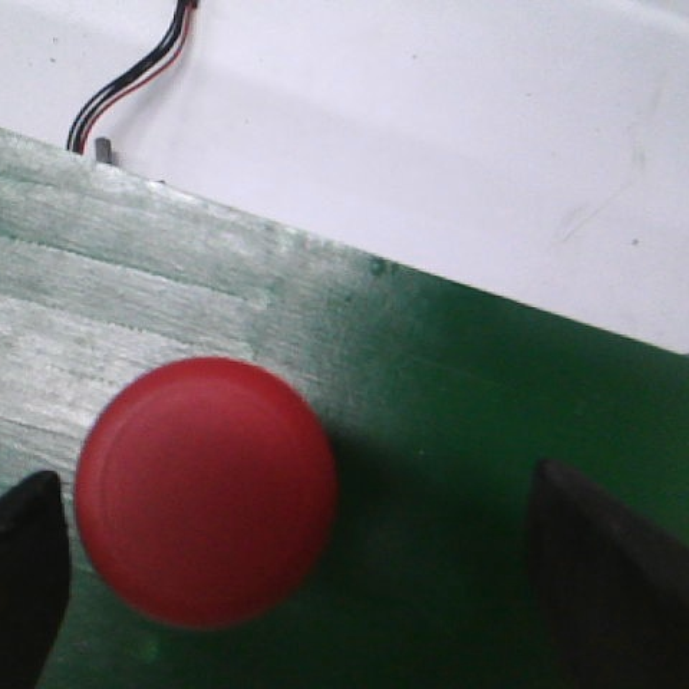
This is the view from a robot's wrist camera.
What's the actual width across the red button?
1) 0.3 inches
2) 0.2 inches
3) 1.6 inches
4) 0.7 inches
3) 1.6 inches
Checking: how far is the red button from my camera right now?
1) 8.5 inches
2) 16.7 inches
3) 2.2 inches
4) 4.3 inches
4) 4.3 inches
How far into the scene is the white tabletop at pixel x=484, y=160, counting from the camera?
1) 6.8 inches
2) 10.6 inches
2) 10.6 inches
